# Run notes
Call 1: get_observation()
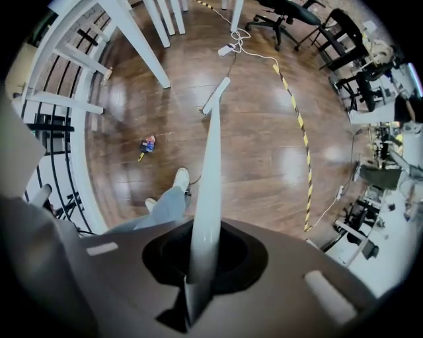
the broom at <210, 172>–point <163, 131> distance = 69.4 cm.
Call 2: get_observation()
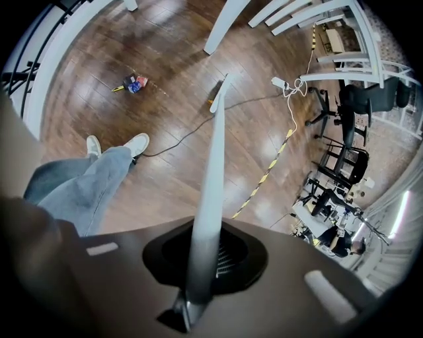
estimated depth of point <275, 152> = 84.5 cm.
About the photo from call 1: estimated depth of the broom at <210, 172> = 10.9 cm.
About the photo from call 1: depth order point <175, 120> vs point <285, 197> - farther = Point <285, 197>.
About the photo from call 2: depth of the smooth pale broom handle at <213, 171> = 11.0 cm.
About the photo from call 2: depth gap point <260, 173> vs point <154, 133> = 36.7 cm.
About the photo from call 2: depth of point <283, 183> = 111.0 cm.
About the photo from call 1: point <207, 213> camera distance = 8.8 cm.
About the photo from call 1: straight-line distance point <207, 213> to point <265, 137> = 76.9 cm.
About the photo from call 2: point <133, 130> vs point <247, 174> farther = Point <247, 174>.
